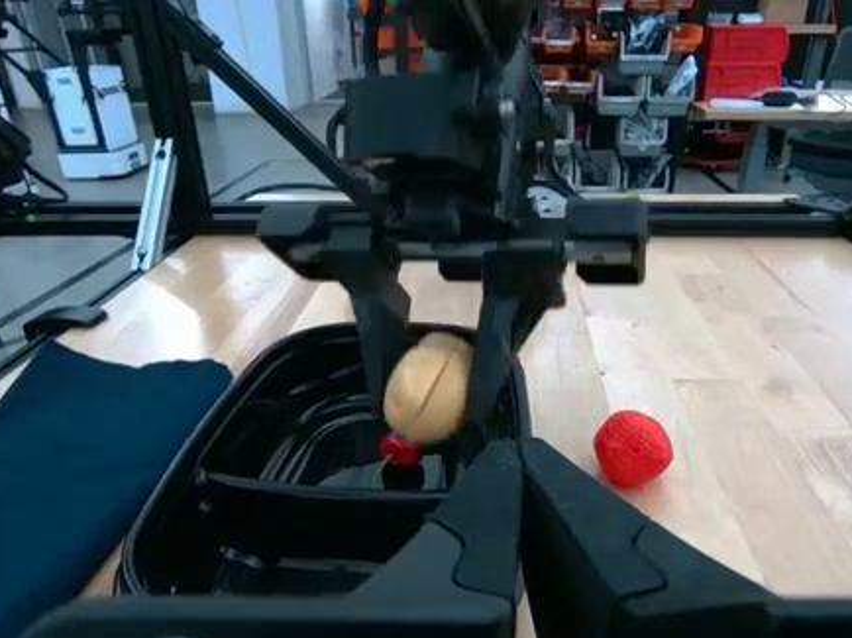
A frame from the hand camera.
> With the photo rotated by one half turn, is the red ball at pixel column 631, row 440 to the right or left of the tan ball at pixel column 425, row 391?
Left.
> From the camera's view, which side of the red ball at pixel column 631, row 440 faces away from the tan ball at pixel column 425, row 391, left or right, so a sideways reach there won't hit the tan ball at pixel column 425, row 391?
Right.
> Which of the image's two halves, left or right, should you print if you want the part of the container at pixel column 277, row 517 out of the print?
Right.
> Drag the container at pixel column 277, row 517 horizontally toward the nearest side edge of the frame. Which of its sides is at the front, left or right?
Left.
